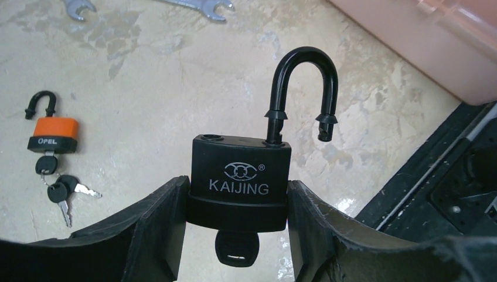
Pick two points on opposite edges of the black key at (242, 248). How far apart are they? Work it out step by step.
Real span ≈ 2.5 cm
Endpoints: (215, 247), (258, 250)
Span in pixels = sqrt((258 - 215)^2 + (250 - 247)^2) = 43 px
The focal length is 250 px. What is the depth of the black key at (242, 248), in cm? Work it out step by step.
Depth = focal length * real span / span in pixels = 250 * 2.5 / 43 = 14.5 cm
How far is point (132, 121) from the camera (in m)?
0.337
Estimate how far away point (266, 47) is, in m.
0.394
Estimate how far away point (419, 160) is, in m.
0.378
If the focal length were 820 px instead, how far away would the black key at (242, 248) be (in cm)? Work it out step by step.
Depth = focal length * real span / span in pixels = 820 * 2.5 / 43 = 47.7 cm
